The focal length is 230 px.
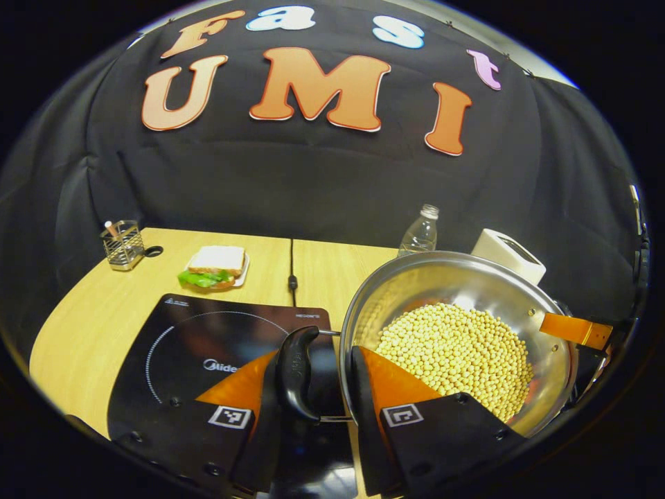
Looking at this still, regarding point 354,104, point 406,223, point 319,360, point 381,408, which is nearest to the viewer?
point 381,408

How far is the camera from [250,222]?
25.40 inches

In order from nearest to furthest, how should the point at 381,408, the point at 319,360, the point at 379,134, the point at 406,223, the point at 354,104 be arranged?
1. the point at 381,408
2. the point at 319,360
3. the point at 354,104
4. the point at 379,134
5. the point at 406,223

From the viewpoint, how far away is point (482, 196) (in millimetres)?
682

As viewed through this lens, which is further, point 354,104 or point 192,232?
point 192,232

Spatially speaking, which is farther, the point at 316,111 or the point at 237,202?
the point at 237,202

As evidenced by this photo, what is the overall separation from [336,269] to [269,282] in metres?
0.16

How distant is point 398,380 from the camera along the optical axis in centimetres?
8.6

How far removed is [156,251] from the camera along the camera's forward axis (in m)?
0.44

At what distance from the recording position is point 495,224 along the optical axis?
0.74 meters

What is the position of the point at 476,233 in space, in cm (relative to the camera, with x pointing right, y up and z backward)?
(58.7, 7.3, -76.2)

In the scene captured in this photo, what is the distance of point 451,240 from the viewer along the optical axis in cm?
76.7

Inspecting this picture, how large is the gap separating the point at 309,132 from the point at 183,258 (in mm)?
497

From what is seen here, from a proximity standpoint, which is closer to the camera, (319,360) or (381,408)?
(381,408)

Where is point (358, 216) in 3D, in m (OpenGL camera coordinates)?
(0.082, 0.116, -0.679)

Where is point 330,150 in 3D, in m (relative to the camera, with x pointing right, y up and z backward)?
(0.000, 0.313, -0.563)

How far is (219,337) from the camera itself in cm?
22.1

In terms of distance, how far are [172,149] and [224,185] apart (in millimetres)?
239

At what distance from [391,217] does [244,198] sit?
0.46 metres

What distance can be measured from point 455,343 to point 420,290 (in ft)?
0.23

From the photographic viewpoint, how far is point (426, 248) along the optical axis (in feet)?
1.12

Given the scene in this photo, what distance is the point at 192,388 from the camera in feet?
0.48

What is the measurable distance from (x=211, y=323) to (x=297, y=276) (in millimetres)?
233
